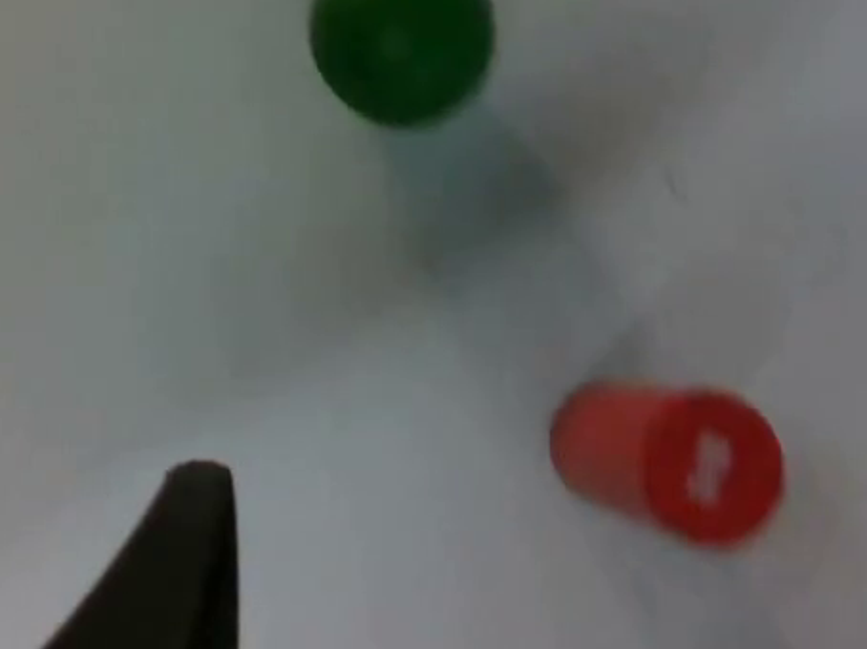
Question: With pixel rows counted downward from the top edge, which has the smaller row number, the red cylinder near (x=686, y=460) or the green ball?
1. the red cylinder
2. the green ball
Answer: 2

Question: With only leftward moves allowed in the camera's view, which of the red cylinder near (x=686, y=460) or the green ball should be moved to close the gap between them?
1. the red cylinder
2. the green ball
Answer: 1

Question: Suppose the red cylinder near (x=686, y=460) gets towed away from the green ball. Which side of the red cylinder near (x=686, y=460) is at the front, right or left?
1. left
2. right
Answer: 2

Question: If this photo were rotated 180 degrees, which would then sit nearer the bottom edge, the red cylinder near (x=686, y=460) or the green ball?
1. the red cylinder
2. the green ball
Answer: 2

